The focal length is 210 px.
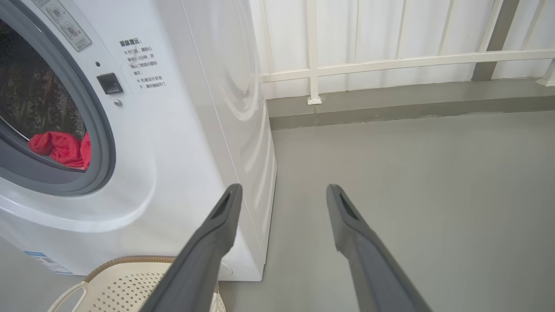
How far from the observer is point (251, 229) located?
1.335 feet

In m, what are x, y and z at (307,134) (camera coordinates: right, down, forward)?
(0.138, -0.094, 0.955)

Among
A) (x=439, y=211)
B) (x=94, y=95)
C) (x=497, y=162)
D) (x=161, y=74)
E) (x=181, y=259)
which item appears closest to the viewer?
(x=181, y=259)

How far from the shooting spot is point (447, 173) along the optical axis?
0.65 m

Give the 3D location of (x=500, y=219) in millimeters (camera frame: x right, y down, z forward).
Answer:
(551, 157, 497)

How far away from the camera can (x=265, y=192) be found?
1.836 feet

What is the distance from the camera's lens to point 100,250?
0.43 meters

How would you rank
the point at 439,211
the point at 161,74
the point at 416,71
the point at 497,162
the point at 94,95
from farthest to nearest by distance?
1. the point at 416,71
2. the point at 497,162
3. the point at 439,211
4. the point at 94,95
5. the point at 161,74

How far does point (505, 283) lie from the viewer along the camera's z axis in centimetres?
38.8

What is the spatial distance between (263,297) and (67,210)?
42.1cm

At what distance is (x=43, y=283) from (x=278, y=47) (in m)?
1.16

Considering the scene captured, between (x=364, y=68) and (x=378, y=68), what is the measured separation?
64mm

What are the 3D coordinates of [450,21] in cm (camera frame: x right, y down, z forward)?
(70.6, -54.9, 82.5)

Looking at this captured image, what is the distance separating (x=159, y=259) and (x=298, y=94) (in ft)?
3.12

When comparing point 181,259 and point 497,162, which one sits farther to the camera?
point 497,162

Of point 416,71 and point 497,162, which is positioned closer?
point 497,162

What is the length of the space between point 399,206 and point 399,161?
209 mm

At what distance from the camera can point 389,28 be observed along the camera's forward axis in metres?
0.91

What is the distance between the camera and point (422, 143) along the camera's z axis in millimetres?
786

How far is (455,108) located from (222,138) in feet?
3.46

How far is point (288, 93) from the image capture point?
1121 mm

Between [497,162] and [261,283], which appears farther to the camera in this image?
[497,162]

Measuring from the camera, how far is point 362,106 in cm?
97.1
